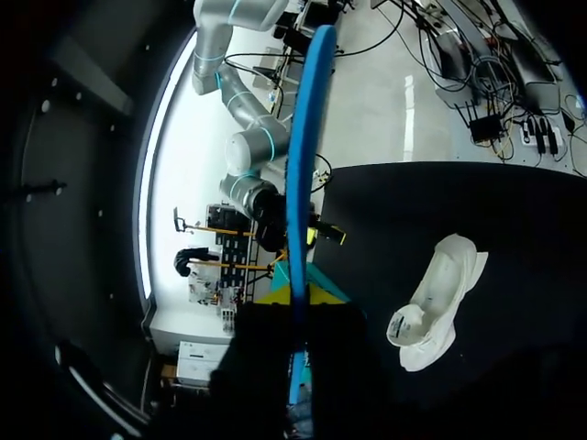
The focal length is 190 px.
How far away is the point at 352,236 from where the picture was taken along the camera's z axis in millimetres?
582

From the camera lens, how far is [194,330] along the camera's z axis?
8.390 ft

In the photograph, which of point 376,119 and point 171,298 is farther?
point 171,298

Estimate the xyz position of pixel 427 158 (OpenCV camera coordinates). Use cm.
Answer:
(88.2, -39.3, 105.0)

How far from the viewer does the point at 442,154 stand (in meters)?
0.93

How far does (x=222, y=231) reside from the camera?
2.54 m

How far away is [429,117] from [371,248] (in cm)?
119.0

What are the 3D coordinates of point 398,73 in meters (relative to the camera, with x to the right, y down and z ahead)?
(0.931, -1.313, 1.235)

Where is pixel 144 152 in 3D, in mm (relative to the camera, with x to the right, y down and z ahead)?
(-2274, -945, 2089)

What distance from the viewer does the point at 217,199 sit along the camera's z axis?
2.87 metres

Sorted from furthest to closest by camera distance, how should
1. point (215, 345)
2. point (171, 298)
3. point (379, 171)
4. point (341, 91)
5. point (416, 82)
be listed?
point (171, 298) → point (215, 345) → point (341, 91) → point (416, 82) → point (379, 171)

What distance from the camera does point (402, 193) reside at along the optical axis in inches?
16.45

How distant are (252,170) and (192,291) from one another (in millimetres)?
3381

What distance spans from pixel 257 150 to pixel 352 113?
6.565 feet

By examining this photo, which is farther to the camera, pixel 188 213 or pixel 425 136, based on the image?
pixel 188 213

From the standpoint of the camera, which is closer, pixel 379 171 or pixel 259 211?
pixel 259 211

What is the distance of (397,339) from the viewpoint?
0.688 feet

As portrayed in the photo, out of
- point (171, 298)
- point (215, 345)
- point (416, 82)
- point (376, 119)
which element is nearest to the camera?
point (416, 82)

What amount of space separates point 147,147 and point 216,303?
2.92 m

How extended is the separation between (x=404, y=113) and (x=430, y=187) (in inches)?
51.94

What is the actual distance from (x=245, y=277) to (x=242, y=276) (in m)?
0.05

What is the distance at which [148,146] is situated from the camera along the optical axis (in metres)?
2.10

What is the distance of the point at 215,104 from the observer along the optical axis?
256.1cm
